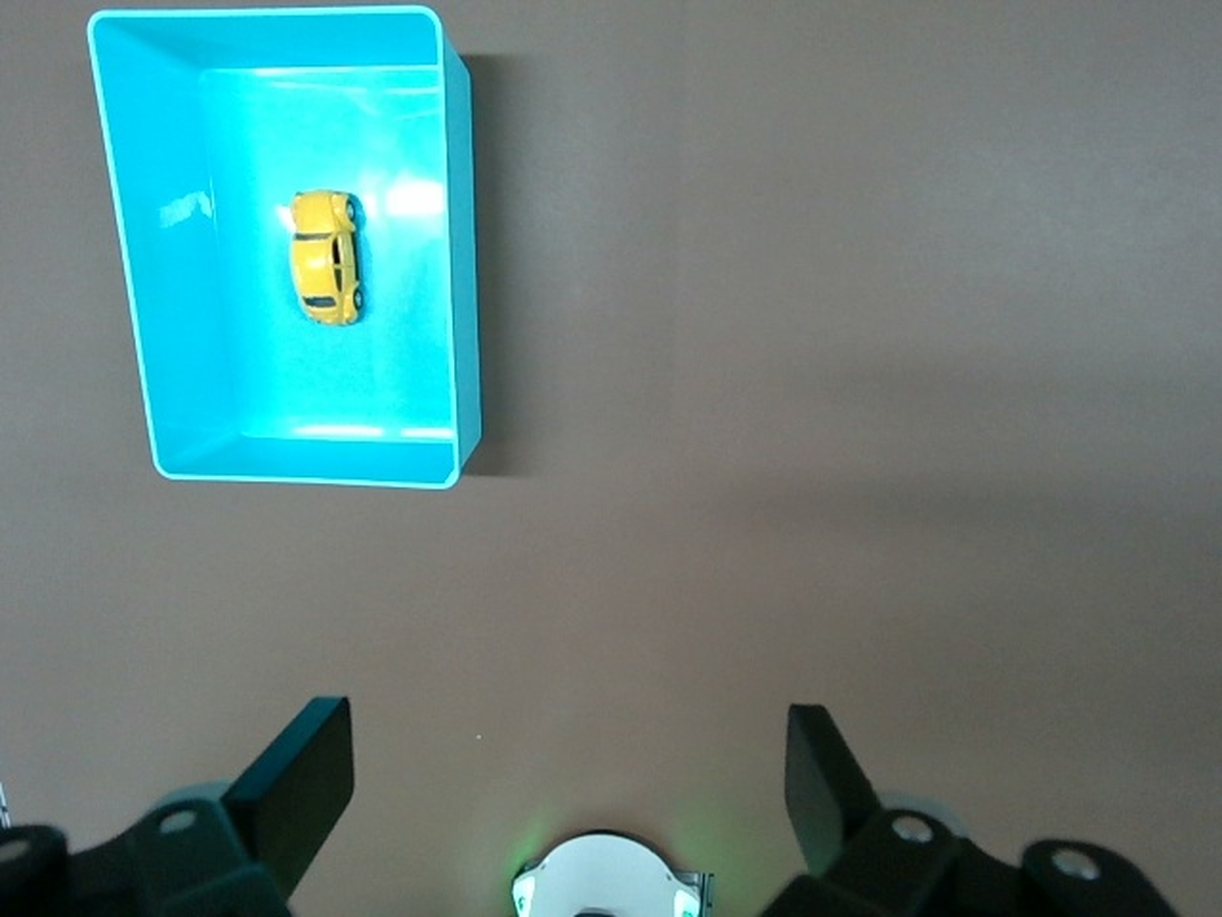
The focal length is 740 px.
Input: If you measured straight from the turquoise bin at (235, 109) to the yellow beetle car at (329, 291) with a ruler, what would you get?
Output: 16.6 centimetres
